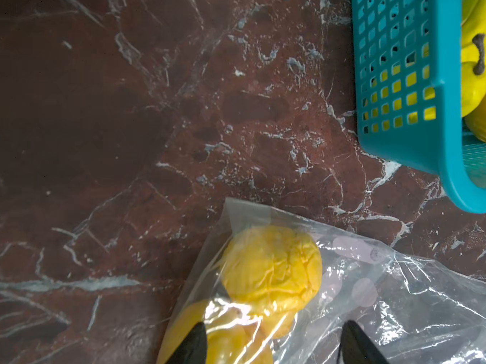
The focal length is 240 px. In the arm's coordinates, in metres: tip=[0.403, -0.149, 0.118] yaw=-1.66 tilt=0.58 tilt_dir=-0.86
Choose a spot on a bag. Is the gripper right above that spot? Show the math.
Bag: pixel (382, 295)
Spot straight below the gripper: (242, 284)
Offset right in the image ≈ 0.166 m
Offset up in the image ≈ -0.060 m
Image right, in the arm's axes = (cos(yaw), sin(yaw)) = (cos(-1.66), sin(-1.66)) = (-0.089, -0.996)
Image up, in the arm's axes = (-sin(yaw), cos(yaw)) = (0.996, -0.089)
Move = offset right * image right + offset up * image up = 0.166 * (-0.089, -0.996) + (-0.060) * (0.996, -0.089) = (-0.075, -0.160) m
Goal = tip + move = (0.403, -0.149) + (-0.075, -0.160) = (0.328, -0.309) m
Length of the move = sqrt((-0.075)^2 + (-0.160)^2) = 0.177 m
Lined up (within 0.02 m)? 0.177 >= 0.02, so no
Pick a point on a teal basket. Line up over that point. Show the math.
Teal basket: pixel (406, 13)
Spot straight below the gripper: (242, 284)
Offset right in the image ≈ 0.093 m
Offset up in the image ≈ 0.146 m
Image right, in the arm's axes = (cos(yaw), sin(yaw)) = (cos(-1.66), sin(-1.66)) = (-0.089, -0.996)
Image up, in the arm's axes = (-sin(yaw), cos(yaw)) = (0.996, -0.089)
Move = offset right * image right + offset up * image up = 0.093 * (-0.089, -0.996) + 0.146 * (0.996, -0.089) = (0.137, -0.106) m
Goal = tip + move = (0.403, -0.149) + (0.137, -0.106) = (0.540, -0.255) m
Length of the move = sqrt(0.137^2 + (-0.106)^2) = 0.173 m
Lined up already (within 0.02 m)? 0.173 >= 0.02, so no
